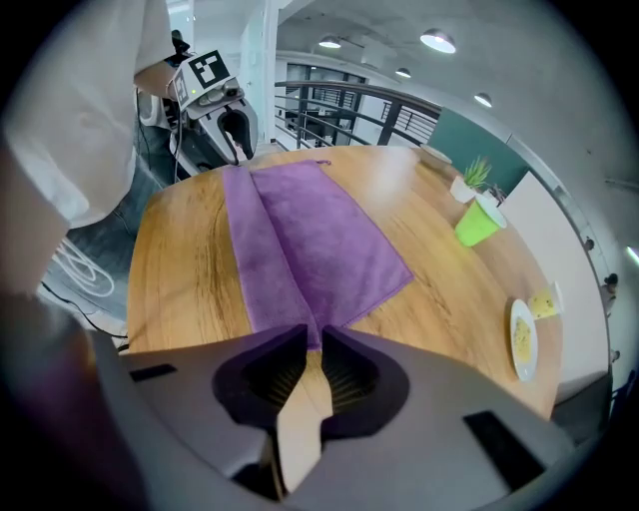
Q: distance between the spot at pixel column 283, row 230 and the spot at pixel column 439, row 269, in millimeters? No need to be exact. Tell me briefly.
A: 223mm or so.
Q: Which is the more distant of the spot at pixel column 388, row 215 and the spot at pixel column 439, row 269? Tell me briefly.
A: The spot at pixel column 388, row 215 is more distant.
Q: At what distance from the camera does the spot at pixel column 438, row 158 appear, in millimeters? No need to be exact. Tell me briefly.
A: Close to 331mm.
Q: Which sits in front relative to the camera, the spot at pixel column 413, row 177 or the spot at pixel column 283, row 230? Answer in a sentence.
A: The spot at pixel column 283, row 230 is the nearer one.
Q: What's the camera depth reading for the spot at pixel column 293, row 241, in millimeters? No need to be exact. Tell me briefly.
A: It's roughly 179mm from the lens.
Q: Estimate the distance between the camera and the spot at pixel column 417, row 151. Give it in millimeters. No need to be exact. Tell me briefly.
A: Roughly 468mm.
